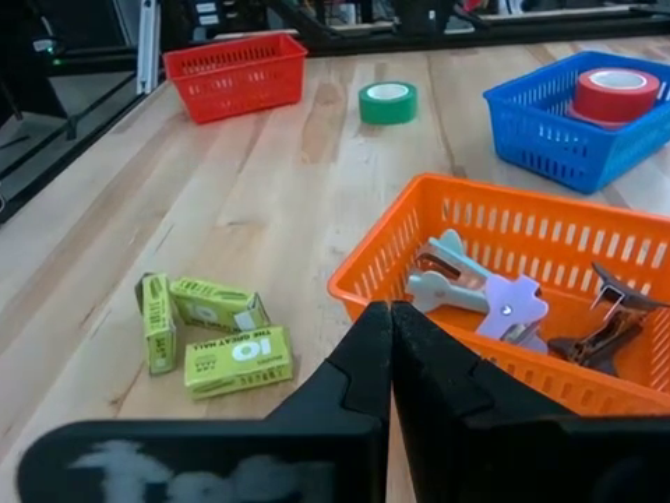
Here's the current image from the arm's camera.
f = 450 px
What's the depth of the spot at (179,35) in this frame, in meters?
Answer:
Close to 0.677 m.
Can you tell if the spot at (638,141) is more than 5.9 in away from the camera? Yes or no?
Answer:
yes
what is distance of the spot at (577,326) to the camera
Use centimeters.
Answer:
I'd say 23.8 cm.
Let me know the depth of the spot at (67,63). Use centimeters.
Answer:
It's roughly 73.6 cm from the lens.
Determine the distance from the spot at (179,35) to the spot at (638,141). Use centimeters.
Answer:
I get 62.1 cm.
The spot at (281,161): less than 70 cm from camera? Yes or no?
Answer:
yes
